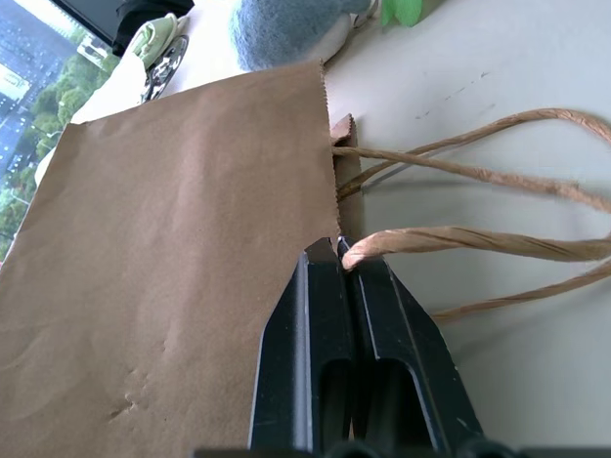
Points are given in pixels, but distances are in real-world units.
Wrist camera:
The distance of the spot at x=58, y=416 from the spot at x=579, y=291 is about fifteen centimetres.
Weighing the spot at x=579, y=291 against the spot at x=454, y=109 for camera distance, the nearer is the spot at x=579, y=291.
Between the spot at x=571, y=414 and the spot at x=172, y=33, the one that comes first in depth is the spot at x=571, y=414.
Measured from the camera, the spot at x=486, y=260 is twelve centimetres away.
